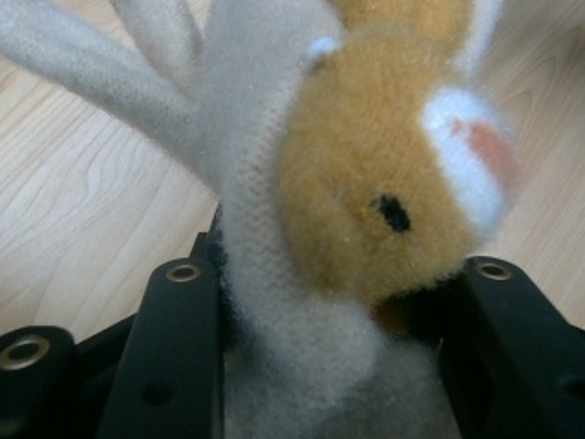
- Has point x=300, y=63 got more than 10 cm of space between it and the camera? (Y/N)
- N.
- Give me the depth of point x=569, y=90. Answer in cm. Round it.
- It's 29 cm away.
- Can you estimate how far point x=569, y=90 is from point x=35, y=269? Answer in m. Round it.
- Roughly 0.37 m in a straight line.
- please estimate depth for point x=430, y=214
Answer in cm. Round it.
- Roughly 7 cm.
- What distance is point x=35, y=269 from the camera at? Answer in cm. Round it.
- I'd say 20 cm.
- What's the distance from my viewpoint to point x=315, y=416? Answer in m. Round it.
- Estimated at 0.07 m.
